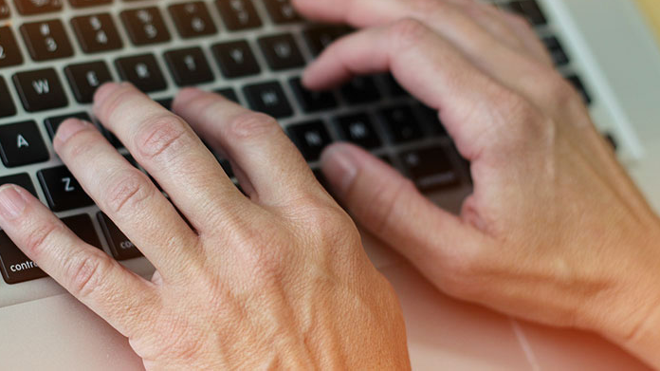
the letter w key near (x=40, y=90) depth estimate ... 38.3cm
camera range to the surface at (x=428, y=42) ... 40.7cm
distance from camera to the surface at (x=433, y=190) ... 41.5cm
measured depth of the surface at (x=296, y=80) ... 42.0cm
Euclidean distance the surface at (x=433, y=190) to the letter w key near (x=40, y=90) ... 13.9cm
